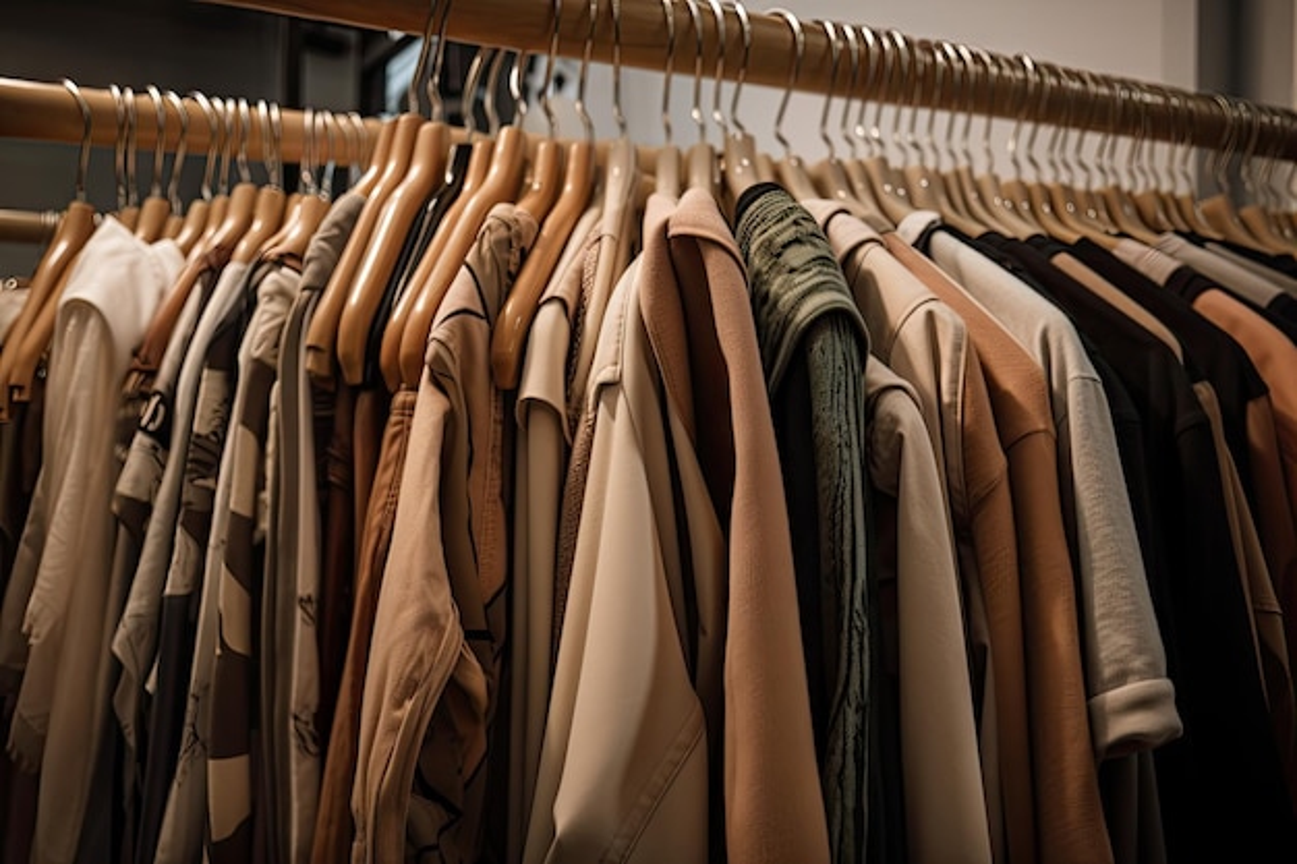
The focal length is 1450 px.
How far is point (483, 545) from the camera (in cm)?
107.9
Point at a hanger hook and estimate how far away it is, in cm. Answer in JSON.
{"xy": [831, 81], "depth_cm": 136.1}
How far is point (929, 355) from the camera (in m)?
1.11
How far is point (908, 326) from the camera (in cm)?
112.7
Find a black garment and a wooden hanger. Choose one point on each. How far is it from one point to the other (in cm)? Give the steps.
Black garment: pixel (1198, 351), depth ≈ 124.4 cm
Wooden hanger: pixel (454, 243), depth ≈ 115.8 cm
Gap in the image plane ≈ 63.3 cm
Depth gap = 124.4 − 115.8 = 8.6 cm
Straight-line distance = √(gap in the image plane² + depth gap²) = √(63.3² + 8.6²) = 63.9 cm
